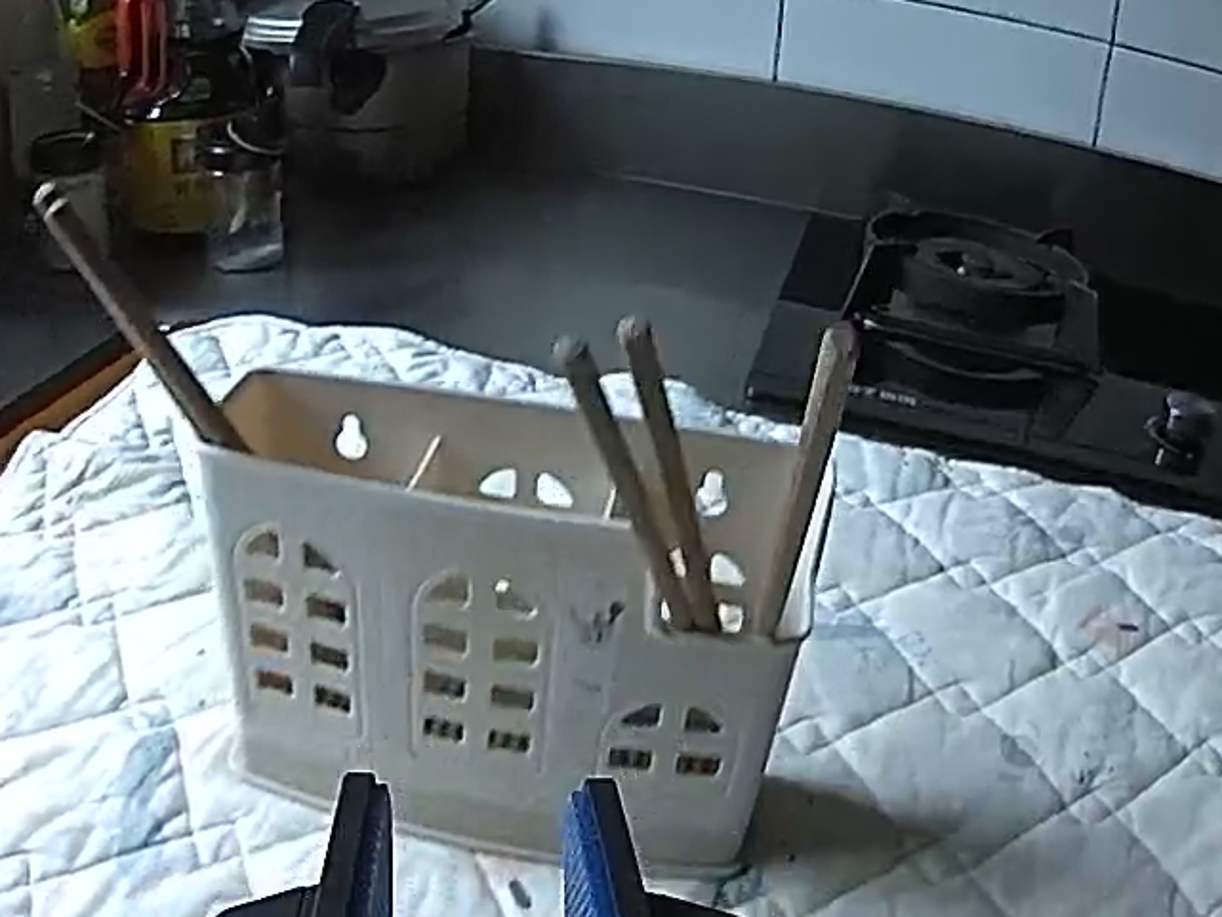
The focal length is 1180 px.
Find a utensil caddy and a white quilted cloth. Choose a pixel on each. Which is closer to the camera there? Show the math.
Utensil caddy: pixel (441, 611), depth ≈ 35.0 cm
White quilted cloth: pixel (1076, 826), depth ≈ 40.2 cm
Depths: 35.0 < 40.2
Closer to the camera: utensil caddy
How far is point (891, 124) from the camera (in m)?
1.029
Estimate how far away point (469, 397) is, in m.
0.381
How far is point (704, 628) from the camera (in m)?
0.335
